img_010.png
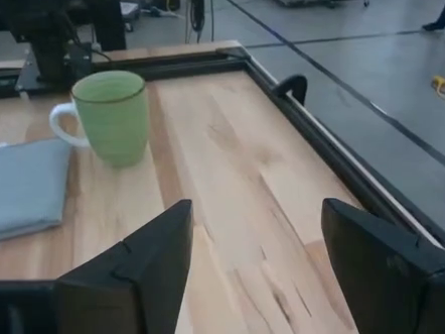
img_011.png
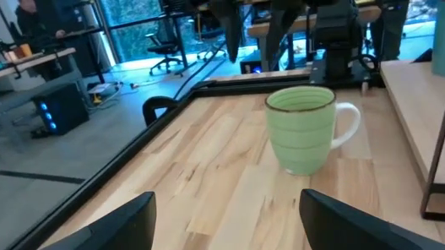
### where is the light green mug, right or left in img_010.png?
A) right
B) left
B

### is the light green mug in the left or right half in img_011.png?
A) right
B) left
A

